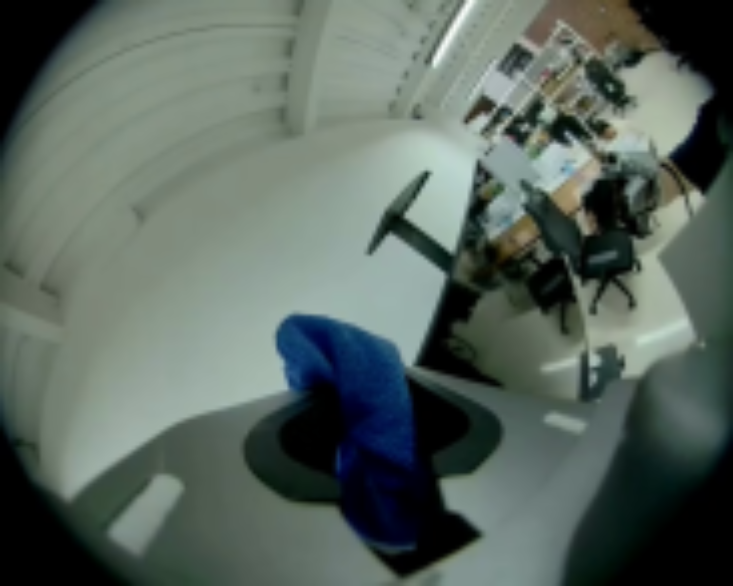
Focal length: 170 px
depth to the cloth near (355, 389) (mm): 79
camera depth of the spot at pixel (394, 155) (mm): 1157
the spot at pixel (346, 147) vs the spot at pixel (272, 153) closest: spot at pixel (272, 153)
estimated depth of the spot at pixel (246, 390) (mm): 419
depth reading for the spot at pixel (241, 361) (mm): 445
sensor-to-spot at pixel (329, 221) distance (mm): 731
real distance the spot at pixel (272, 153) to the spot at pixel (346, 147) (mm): 512
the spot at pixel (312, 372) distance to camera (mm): 85
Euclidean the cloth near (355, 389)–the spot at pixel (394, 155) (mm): 1568
